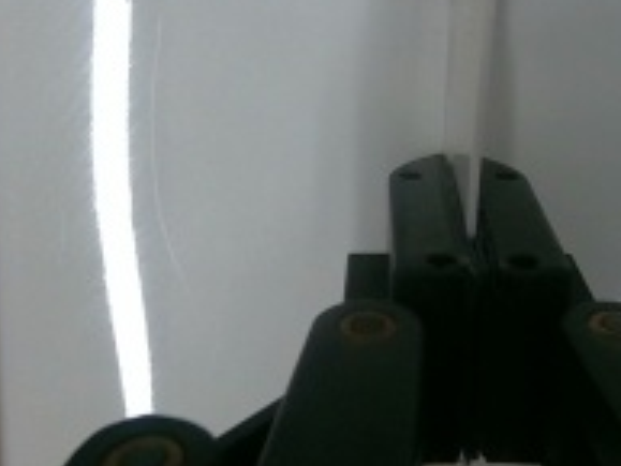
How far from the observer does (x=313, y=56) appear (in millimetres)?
167

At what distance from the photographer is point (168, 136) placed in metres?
0.175

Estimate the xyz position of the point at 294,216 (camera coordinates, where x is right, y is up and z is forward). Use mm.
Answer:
(-4, 4, 176)

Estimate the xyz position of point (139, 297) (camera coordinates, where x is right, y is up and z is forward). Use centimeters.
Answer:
(-4.3, -1.6, 18.5)

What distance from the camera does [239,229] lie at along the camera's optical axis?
17.9 cm

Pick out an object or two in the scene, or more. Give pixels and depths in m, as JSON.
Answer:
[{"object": "thin white wall", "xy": [471, 8], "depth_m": 0.161}]

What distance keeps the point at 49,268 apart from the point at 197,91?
59 millimetres

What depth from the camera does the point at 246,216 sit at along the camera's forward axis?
0.178 m

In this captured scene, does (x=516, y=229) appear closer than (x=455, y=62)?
Yes

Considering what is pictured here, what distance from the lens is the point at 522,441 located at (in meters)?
0.090

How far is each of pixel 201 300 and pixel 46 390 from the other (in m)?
0.048

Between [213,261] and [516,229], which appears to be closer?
[516,229]

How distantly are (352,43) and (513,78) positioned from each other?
40 millimetres

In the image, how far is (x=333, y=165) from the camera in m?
0.173

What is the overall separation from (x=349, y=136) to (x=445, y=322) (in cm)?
9.1

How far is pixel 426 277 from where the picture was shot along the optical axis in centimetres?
8.7

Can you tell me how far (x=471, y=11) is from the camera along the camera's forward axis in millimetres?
162
